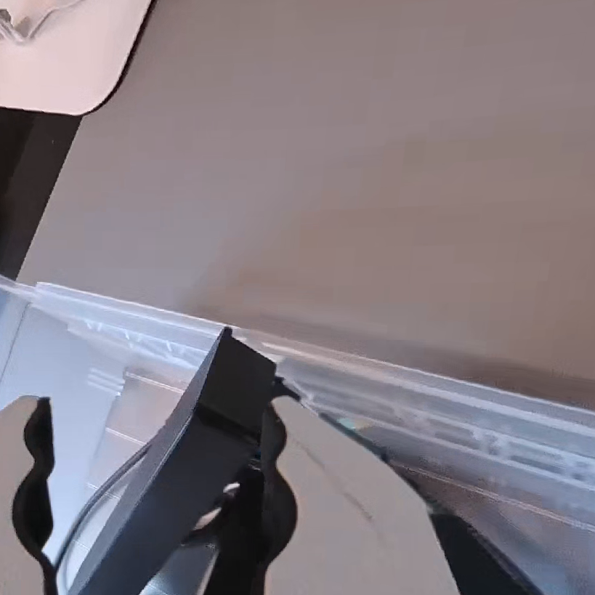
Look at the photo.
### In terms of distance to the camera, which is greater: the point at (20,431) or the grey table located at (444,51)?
The farther one is the grey table located at (444,51).

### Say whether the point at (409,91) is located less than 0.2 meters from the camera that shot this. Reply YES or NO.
NO.

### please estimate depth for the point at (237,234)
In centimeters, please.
Approximately 33.4 centimeters.

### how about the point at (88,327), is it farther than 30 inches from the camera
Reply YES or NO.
NO.

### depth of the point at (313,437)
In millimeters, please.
Looks like 110 millimeters.

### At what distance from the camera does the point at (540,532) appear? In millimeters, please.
The depth is 232 millimeters.

